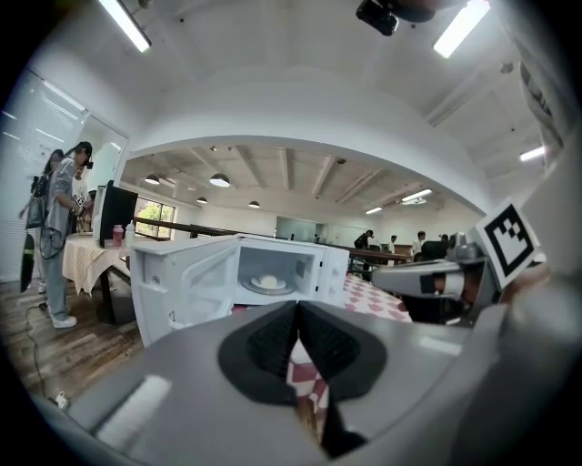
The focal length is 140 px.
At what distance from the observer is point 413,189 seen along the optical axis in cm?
357.3

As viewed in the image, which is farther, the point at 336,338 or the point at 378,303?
the point at 378,303

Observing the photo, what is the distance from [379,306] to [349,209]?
4956mm

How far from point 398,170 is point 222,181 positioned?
139.36 inches

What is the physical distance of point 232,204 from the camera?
4.885m

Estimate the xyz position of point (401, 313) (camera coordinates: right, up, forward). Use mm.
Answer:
(490, -366, 471)

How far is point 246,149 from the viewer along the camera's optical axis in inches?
144.80

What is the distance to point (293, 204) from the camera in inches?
197.48

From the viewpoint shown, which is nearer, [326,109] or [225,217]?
[326,109]

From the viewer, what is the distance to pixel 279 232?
500.8 centimetres

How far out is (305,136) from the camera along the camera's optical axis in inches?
58.14

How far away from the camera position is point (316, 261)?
1.812ft

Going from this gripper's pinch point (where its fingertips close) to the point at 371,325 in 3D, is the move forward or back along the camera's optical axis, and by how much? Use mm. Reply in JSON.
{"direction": "back", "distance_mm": 53}

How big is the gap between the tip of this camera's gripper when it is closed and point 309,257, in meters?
0.494

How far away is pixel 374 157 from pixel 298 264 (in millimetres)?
1771

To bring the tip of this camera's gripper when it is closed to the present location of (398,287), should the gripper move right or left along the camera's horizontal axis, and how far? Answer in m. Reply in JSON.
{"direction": "right", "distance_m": 0.108}

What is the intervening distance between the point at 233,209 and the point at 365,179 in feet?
15.305

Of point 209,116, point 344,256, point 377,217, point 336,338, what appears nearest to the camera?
point 336,338

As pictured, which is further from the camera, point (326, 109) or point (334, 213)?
point (334, 213)

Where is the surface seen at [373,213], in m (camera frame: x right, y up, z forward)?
(3.239, 0.781, 5.057)

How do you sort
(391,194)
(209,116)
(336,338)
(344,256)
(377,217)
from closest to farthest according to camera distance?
(336,338), (344,256), (209,116), (391,194), (377,217)

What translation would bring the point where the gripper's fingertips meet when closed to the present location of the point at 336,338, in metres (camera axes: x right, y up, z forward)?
(0.015, -0.003, -0.049)

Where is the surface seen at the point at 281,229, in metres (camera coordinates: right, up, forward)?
(-0.427, 0.107, 5.017)

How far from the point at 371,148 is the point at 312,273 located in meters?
1.859

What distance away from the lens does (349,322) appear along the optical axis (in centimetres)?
6.2

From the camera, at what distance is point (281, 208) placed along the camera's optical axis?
4.988m

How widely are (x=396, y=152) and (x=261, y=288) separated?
7.606ft
